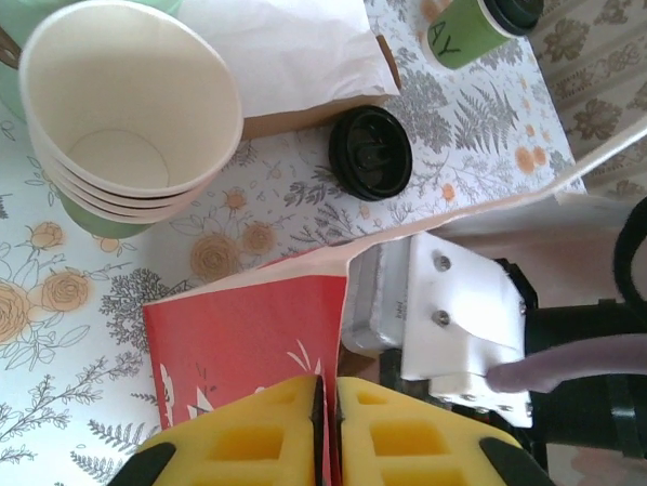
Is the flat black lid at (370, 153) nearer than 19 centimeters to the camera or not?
No

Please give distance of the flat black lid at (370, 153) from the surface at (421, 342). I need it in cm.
31.1

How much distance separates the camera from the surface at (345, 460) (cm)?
6.0

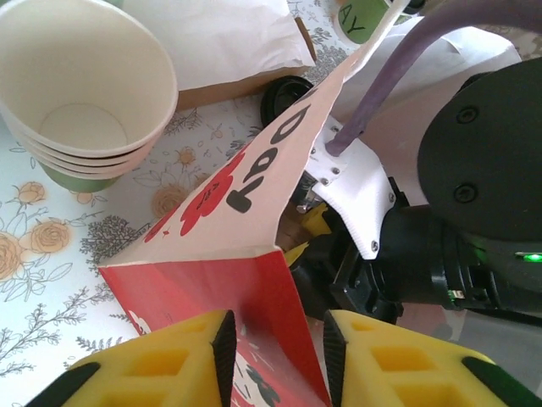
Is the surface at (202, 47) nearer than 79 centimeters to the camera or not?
Yes

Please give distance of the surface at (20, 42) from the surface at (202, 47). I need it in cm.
19.1

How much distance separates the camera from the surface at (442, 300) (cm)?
16.6

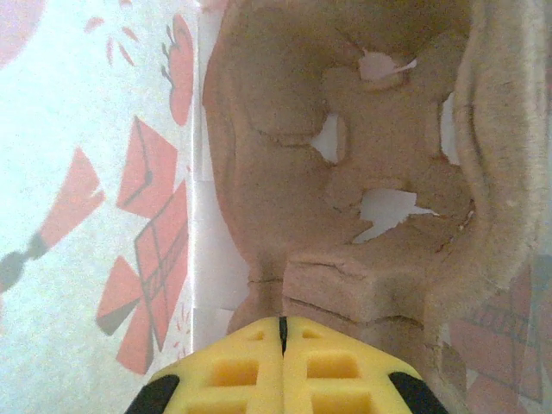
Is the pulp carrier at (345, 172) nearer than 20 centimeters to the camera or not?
Yes

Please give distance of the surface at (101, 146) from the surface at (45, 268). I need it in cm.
6.6

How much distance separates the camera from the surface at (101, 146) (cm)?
15.1

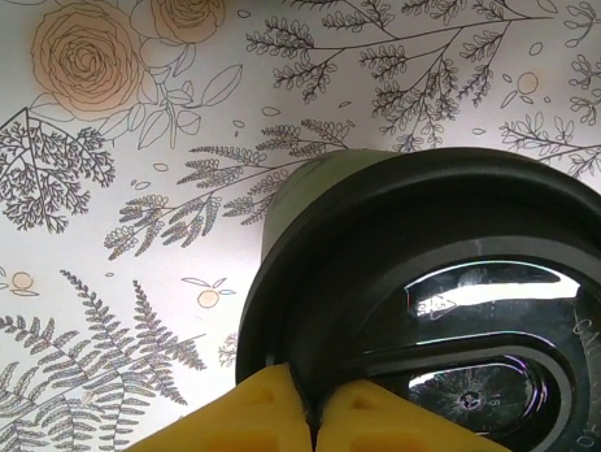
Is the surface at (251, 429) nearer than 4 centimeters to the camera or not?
No

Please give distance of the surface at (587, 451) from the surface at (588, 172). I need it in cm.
15.3

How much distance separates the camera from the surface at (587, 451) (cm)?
10.4

